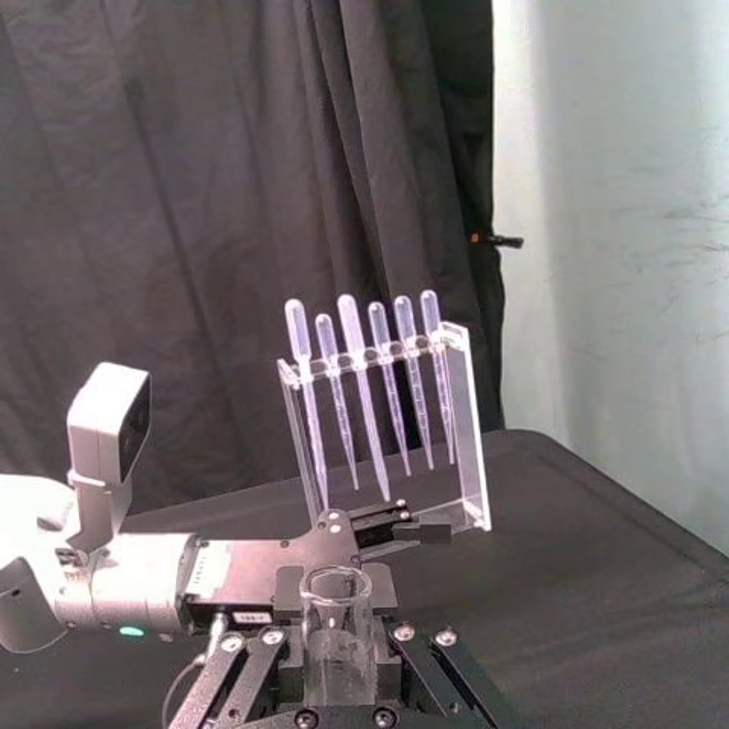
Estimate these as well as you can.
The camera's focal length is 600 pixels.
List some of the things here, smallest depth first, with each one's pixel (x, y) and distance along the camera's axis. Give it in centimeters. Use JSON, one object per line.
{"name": "plastic transfer pipette", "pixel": [295, 312], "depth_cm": 47.5}
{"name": "plastic transfer pipette", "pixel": [325, 331], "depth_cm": 49.1}
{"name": "plastic transfer pipette", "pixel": [350, 319], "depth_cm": 49.2}
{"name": "plastic transfer pipette", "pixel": [377, 312], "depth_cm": 49.8}
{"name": "plastic transfer pipette", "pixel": [429, 299], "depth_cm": 50.1}
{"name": "plastic transfer pipette", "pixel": [404, 318], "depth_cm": 50.4}
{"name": "clear acrylic rack", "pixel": [456, 494], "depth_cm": 61.7}

